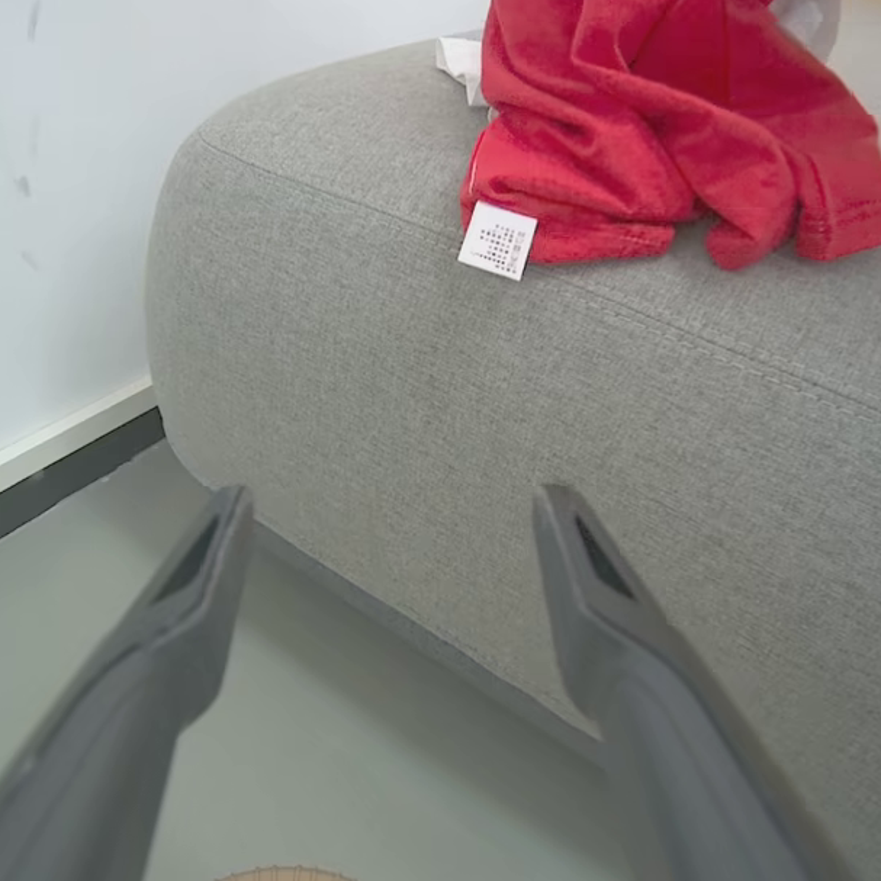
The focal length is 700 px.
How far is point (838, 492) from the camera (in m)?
0.251
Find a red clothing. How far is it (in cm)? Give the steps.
Location: (674, 112)
Edges: (488, 99), (854, 99)
Apparent size = 854 − 488 = 366 px
Real size ≈ 14.7 cm
Depth = focal length × real size ÷ apparent size = 700 × 14.7 ÷ 366 = 28.1 cm
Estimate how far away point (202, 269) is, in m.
0.366
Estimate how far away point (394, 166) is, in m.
0.323
